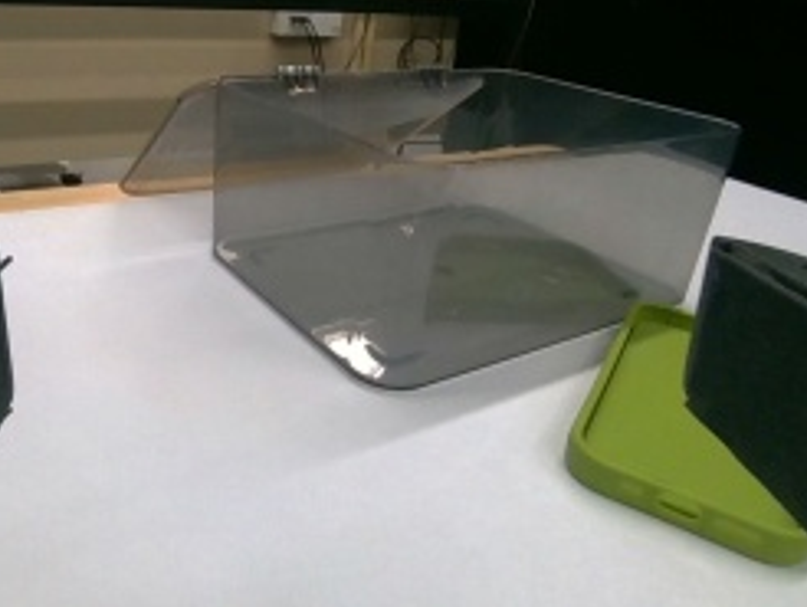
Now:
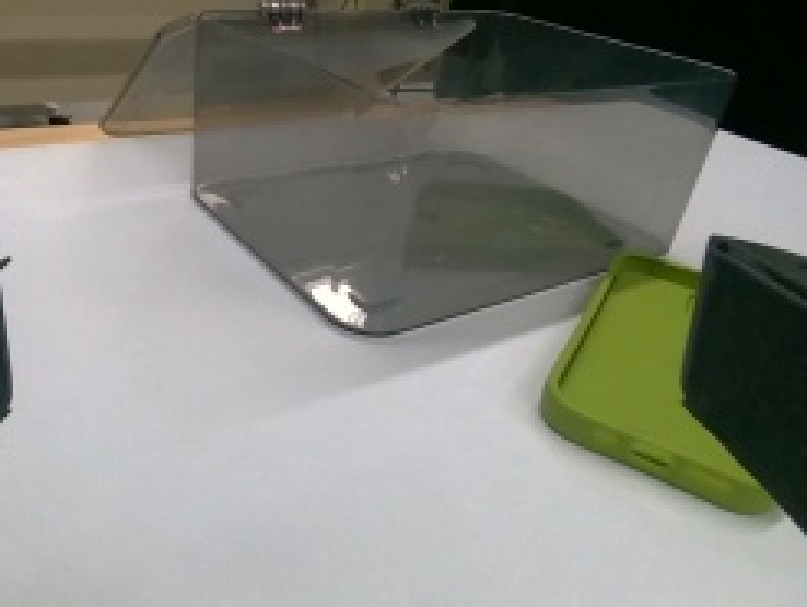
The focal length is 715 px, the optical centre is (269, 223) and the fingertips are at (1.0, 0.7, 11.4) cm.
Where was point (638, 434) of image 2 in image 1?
[663, 485]
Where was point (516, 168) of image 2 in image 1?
[530, 221]
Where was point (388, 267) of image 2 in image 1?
[408, 321]
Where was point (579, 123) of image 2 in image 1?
[590, 175]
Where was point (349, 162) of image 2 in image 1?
[366, 217]
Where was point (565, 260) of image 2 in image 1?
[582, 312]
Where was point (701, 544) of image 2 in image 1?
[734, 596]
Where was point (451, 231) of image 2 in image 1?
[467, 284]
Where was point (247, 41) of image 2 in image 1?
[263, 103]
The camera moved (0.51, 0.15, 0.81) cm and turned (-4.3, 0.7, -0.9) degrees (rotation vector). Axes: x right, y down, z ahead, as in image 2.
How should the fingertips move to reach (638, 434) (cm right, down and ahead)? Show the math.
Same point in image 1: (663, 485)
Lens distortion: small
Corrected for the turn = (663, 485) rotated by (4.3, -0.7, 0.9) degrees = (639, 430)
Parallax in y = 430 − 434 = -4 px, too small to triangulate
Depth ≈ 23.0 cm
Right of the camera ≈ 12.0 cm
Down from the camera ≈ 6.9 cm
From the fingertips = (right, down, depth) − fingertips = (12.0, 6.9, 23.0) − (1.0, 0.7, 11.4) = (11.0, 6.2, 11.6) cm
Would closing now pinch that exact spot? no
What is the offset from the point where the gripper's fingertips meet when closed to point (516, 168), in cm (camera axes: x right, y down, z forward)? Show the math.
Same point in image 1: (530, 221)
Lens distortion: small
Corrected for the turn = (530, 221) rotated by (4.3, -0.7, 0.9) degrees = (521, 171)
Parallax in x = 521 − 516 = 5 px, too small to triangulate
Depth ≈ 28.4 cm
Right of the camera = (x − centre x) × depth / focal length = (516 − 269) × 28.4 / 715 = 9.8 cm
Down from the camera = (y − centre y) × depth / focal length = (168 − 223) × 28.4 / 715 = -2.2 cm
From the fingertips = (right, down, depth) − fingertips = (9.8, -2.2, 28.4) − (1.0, 0.7, 11.4) = (8.8, -2.9, 17.0) cm
Would closing now pinch that exact spot? no
